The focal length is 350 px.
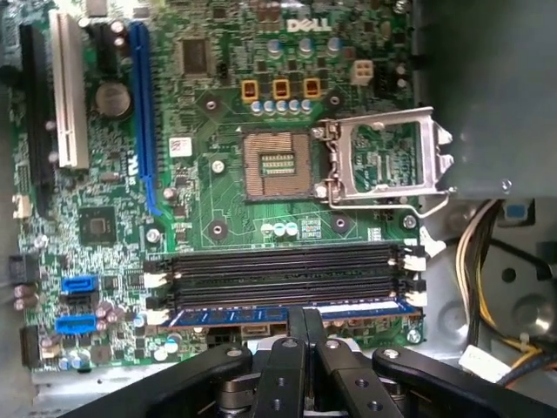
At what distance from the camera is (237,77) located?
0.682 ft

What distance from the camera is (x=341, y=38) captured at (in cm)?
20.8

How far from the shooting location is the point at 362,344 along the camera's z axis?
216mm

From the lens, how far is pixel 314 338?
0.412ft

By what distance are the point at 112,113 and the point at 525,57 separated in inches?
8.06

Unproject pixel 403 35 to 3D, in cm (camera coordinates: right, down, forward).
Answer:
(7.6, -11.0, 21.0)

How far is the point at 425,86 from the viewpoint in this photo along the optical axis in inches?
8.46

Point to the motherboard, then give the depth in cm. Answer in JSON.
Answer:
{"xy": [218, 210], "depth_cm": 21.0}

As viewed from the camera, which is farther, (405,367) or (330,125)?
(330,125)

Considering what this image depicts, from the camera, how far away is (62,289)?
207 mm

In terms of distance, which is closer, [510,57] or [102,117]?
[510,57]

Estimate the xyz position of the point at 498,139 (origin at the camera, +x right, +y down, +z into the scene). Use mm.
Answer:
(97, -33, 152)

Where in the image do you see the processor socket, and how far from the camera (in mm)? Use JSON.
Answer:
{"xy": [278, 162], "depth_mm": 209}

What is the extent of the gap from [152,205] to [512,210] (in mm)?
228

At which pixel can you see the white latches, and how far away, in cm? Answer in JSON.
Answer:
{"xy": [415, 299], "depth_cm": 19.7}

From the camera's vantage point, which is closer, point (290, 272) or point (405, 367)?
point (405, 367)

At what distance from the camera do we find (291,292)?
20.7cm

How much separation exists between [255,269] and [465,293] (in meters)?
0.139

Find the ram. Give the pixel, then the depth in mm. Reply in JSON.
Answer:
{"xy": [236, 316], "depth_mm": 194}

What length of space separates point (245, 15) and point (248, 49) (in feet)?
0.067

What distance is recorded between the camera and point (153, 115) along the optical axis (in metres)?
0.203
